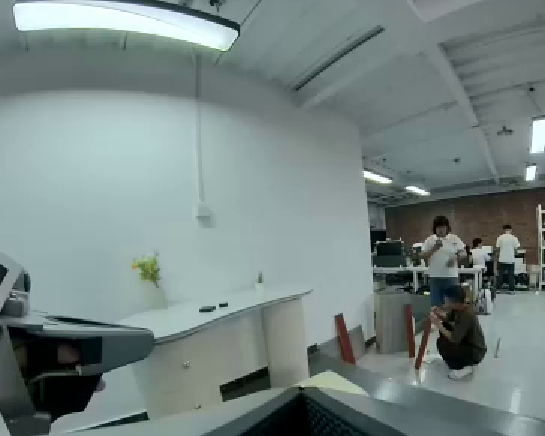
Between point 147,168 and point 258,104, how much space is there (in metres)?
1.078

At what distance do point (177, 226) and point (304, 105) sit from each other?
5.406 feet

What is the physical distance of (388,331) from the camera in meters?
2.067

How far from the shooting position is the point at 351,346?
1978 mm

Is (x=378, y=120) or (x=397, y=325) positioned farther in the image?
(x=378, y=120)

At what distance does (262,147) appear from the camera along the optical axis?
1.926 metres

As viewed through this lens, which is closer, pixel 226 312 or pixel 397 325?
pixel 226 312

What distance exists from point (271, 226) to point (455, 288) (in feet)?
5.711

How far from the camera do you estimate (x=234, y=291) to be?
157.0cm

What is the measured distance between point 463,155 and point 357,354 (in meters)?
3.820

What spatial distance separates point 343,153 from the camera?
2534 mm

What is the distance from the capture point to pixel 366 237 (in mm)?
2556

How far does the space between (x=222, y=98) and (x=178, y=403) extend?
2011 mm

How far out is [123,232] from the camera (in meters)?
1.272

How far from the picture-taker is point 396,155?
11.776 feet

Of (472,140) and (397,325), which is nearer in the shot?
(397,325)

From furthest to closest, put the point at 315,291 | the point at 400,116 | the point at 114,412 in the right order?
the point at 400,116 > the point at 315,291 > the point at 114,412

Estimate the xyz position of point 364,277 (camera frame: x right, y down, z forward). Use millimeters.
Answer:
(1080, 677, 2439)

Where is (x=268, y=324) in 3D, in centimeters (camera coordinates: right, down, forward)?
(-3.7, 65.6, 130.6)

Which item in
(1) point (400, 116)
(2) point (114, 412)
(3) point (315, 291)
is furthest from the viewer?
(1) point (400, 116)

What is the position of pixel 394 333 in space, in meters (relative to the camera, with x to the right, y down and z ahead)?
(1.356, 1.243, 2.049)

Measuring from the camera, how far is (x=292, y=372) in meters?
1.223

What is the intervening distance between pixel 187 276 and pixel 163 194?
1.800 ft
